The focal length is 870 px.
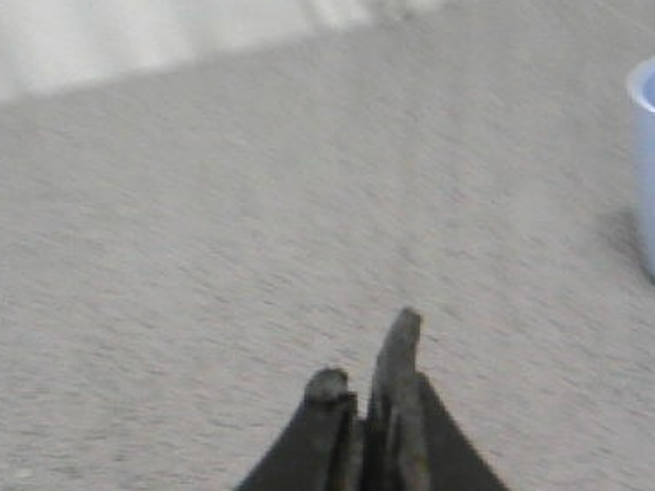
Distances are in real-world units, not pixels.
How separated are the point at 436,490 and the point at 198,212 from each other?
49.3 cm

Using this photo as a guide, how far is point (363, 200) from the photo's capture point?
1.808 feet

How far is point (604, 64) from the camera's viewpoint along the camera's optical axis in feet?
2.16

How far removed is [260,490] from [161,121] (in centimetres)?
61.6

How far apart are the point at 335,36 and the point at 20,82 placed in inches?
10.47

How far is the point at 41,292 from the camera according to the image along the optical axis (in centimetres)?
51.5

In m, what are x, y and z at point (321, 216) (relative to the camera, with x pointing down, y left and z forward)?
(-0.018, 0.004, 0.542)

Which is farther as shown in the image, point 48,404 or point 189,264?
point 189,264

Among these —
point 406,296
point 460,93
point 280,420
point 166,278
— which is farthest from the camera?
point 460,93

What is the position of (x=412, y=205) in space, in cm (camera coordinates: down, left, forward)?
(-2.5, -5.2, 53.8)

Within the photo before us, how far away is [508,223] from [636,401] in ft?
0.50

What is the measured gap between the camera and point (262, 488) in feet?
0.28

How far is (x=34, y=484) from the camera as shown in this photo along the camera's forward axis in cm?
39.5

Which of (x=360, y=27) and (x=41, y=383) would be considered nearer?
(x=41, y=383)

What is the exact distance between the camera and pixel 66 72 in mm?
742

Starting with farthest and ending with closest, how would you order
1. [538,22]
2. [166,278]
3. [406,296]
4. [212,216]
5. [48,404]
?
[538,22], [212,216], [166,278], [406,296], [48,404]

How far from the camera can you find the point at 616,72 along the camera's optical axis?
0.65 m

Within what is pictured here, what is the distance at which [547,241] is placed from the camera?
48.8cm

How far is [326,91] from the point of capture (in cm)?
68.2

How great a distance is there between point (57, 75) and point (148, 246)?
271mm

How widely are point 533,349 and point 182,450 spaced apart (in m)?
0.17

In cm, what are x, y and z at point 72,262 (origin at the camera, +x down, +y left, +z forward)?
(1.0, 15.3, 53.7)
